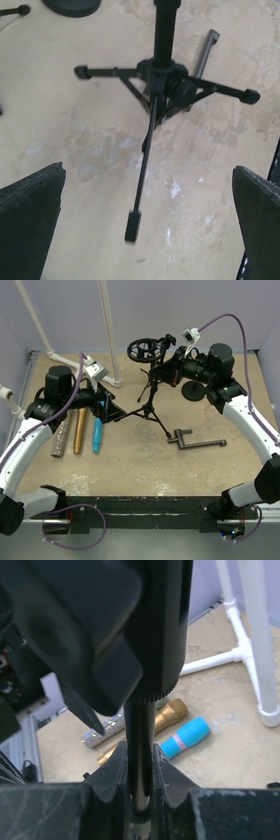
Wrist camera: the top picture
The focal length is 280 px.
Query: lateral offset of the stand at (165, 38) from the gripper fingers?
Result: 0.9 centimeters right
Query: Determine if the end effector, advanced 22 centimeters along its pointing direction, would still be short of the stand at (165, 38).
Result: No
